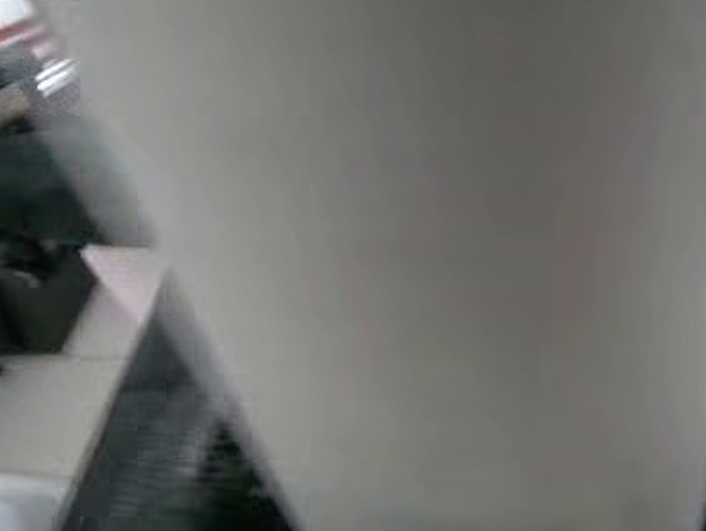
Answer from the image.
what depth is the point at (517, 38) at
4.0 cm

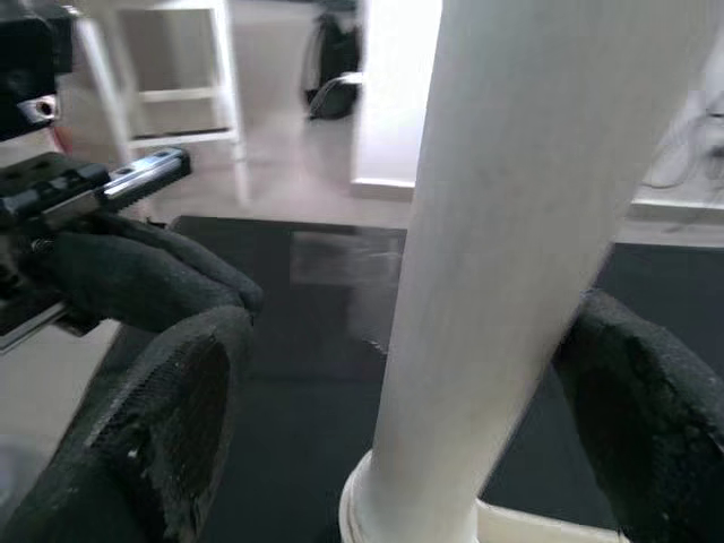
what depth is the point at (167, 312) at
14.5 cm

